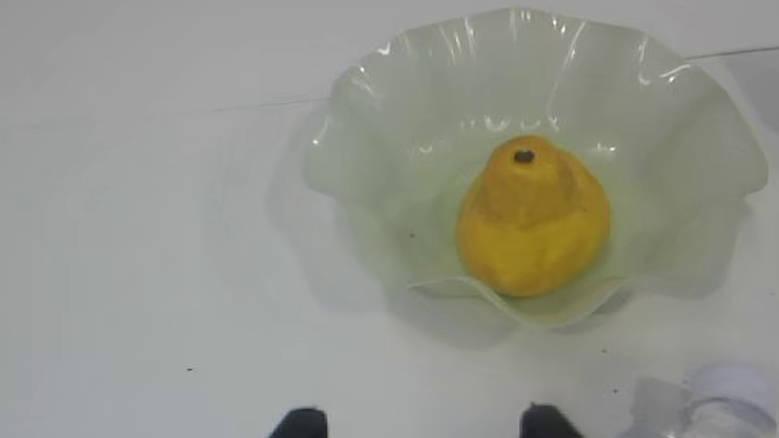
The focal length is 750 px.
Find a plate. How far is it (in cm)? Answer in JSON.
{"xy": [378, 103], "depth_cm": 41.4}
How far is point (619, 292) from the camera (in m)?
0.38
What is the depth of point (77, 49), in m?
0.52
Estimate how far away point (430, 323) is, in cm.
37.2
